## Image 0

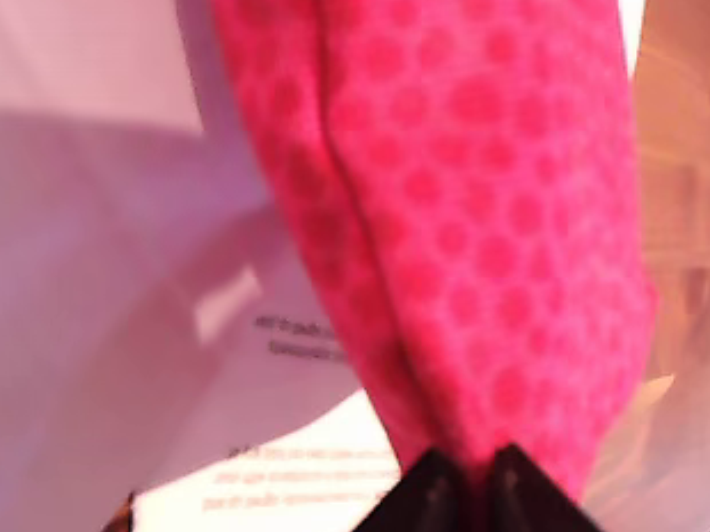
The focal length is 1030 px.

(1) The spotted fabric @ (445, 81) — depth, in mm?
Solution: About 129mm
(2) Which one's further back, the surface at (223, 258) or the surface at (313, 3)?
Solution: The surface at (223, 258)
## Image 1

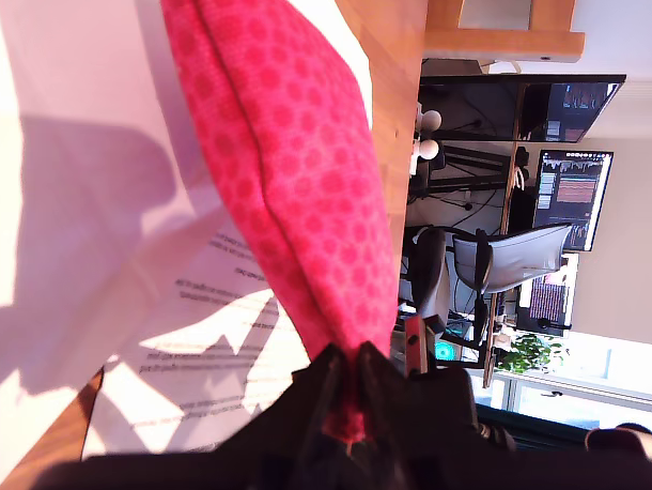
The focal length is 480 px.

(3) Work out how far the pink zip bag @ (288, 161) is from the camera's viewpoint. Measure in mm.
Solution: About 123mm
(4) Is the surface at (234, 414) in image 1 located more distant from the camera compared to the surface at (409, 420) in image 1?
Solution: Yes
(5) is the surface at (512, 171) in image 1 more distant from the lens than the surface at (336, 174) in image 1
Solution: Yes
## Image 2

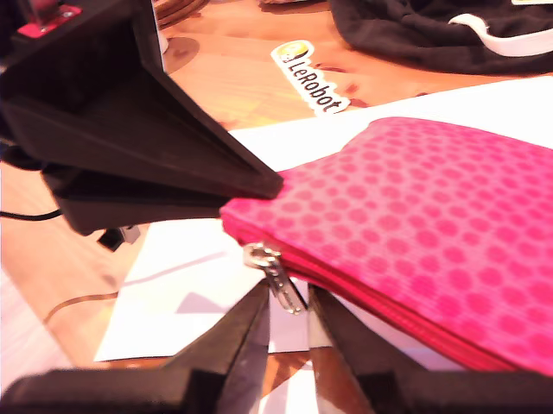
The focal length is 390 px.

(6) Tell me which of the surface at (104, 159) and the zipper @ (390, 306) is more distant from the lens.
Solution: The surface at (104, 159)
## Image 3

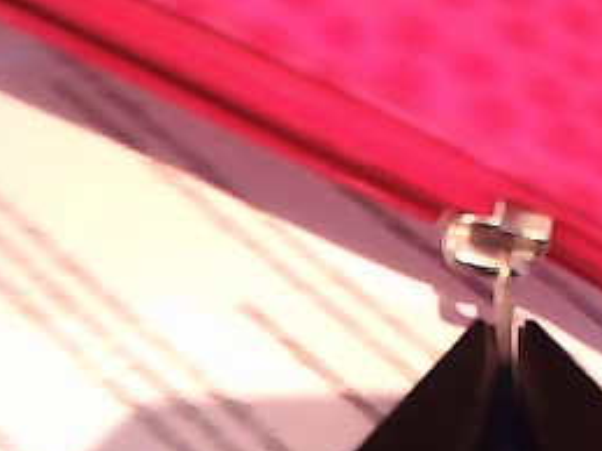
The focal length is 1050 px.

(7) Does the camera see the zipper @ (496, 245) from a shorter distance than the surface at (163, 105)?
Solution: Yes
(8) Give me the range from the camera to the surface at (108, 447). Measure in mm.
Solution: About 172mm
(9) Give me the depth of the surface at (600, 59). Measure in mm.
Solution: About 135mm
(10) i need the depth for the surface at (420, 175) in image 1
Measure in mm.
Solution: About 2817mm
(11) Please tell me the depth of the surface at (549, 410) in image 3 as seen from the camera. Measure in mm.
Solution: About 104mm
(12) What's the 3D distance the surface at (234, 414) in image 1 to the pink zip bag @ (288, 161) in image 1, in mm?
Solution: About 173mm
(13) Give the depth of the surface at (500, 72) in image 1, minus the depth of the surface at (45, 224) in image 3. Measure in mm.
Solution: 1072mm
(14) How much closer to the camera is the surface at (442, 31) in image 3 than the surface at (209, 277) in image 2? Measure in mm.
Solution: 99mm
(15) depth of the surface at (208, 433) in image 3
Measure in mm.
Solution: About 168mm
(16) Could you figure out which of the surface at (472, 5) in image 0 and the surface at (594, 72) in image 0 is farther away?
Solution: The surface at (594, 72) in image 0
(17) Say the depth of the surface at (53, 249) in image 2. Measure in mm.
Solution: About 297mm
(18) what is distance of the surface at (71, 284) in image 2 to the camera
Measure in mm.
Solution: About 263mm
